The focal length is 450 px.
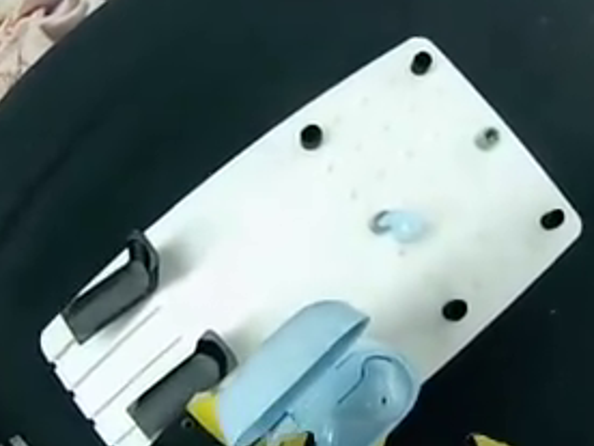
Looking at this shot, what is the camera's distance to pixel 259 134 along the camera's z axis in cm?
26.1

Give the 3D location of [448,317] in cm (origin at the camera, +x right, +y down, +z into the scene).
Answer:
(7.7, 4.9, 22.0)

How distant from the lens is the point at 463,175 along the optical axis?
242 millimetres

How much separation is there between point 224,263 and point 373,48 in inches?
6.23

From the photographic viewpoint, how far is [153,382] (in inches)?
9.06

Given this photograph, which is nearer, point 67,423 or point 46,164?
point 67,423

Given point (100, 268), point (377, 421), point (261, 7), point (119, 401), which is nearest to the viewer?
point (377, 421)

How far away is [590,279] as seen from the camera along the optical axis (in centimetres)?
23.5

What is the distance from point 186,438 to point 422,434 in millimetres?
159

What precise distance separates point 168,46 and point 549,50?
0.258 meters

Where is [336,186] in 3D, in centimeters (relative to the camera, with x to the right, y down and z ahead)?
(2.1, -2.0, 24.5)

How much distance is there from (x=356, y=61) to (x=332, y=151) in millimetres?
66

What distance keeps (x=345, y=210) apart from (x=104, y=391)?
0.560ft

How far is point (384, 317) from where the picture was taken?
23.0 cm

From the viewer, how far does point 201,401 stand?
0.392 feet

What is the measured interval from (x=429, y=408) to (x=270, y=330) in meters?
0.097

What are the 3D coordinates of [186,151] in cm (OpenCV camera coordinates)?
(-6.6, -4.2, 26.1)

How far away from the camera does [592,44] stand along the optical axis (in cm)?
26.7

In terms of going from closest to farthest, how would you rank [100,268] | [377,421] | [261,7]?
[377,421] < [100,268] < [261,7]

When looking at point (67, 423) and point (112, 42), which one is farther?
point (112, 42)

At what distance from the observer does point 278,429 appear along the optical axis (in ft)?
0.377

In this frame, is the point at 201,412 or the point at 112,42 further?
the point at 112,42

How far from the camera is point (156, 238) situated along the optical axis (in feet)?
0.803
